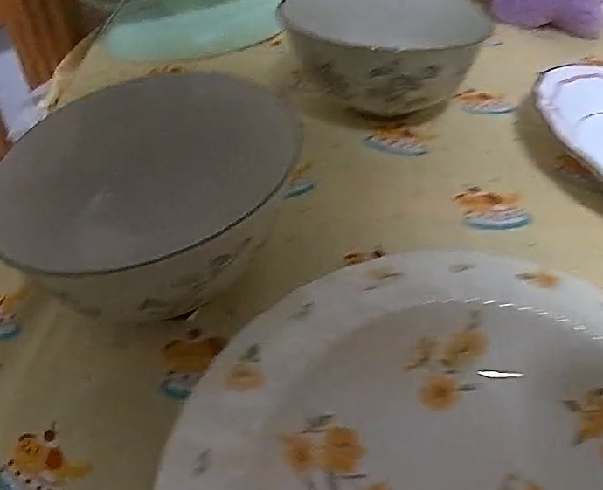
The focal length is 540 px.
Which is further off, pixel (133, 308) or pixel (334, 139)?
Pixel (334, 139).

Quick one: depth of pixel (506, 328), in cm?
Approximately 19.1 centimeters.

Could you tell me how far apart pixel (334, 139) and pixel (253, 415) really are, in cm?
Approximately 19.7 centimeters.

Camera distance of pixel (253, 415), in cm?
Approximately 16.3 centimeters.

